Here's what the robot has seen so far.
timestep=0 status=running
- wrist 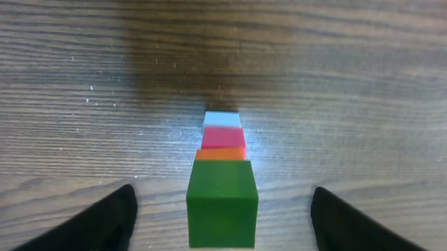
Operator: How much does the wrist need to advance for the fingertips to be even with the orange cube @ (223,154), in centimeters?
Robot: The orange cube @ (223,154): 2.6 cm.
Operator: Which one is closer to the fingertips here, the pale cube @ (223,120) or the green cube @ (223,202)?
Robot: The green cube is nearest.
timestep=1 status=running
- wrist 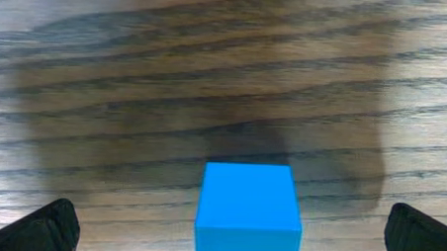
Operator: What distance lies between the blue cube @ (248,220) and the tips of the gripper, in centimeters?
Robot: Around 2.3 cm to the blue cube @ (248,220).
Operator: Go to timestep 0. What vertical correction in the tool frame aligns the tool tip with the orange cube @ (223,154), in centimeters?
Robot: Roughly 0.5 cm up.
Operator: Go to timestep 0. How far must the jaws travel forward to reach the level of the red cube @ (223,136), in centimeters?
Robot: Roughly 4.7 cm ahead of the tips.
